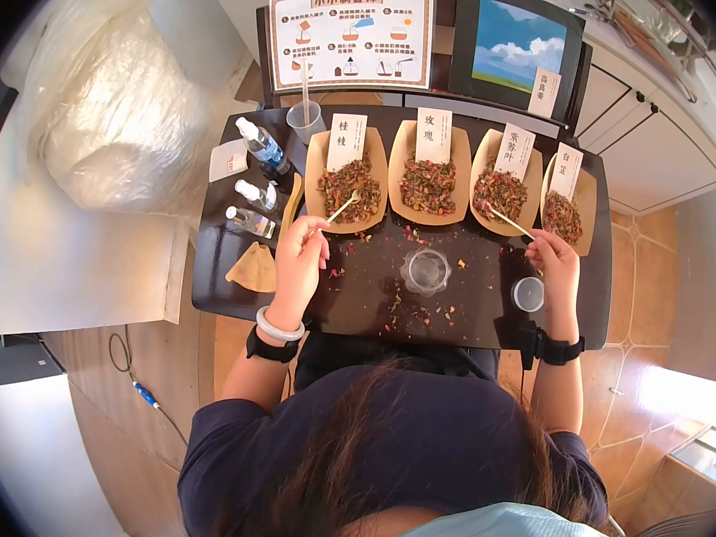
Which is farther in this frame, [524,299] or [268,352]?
[524,299]

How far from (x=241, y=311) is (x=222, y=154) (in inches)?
11.90

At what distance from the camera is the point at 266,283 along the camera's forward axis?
41.8cm

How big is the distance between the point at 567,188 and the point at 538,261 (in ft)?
0.57

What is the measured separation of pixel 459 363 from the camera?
15.63 inches

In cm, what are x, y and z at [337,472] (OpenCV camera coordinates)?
(-1.5, 13.8, 14.8)

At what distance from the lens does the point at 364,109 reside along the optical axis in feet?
1.31

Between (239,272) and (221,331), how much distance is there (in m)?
0.86

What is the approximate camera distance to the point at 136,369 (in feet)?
3.84

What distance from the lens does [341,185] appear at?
0.41 meters

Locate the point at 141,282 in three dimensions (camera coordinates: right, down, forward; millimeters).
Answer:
(-1173, 65, 1142)

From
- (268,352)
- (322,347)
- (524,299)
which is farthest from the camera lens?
(322,347)

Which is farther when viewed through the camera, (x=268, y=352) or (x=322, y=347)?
(x=322, y=347)

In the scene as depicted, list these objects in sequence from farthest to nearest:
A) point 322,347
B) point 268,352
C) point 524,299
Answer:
point 322,347, point 524,299, point 268,352

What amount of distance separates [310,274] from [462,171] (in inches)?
10.76

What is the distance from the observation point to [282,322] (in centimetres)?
31.4

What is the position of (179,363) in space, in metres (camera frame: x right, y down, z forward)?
(-0.925, 0.474, 1.134)

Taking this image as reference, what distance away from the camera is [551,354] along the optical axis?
28.9 centimetres

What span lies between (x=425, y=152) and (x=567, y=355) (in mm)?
368

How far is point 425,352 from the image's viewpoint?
39.5cm

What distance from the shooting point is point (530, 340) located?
318mm

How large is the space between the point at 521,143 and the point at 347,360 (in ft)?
1.51
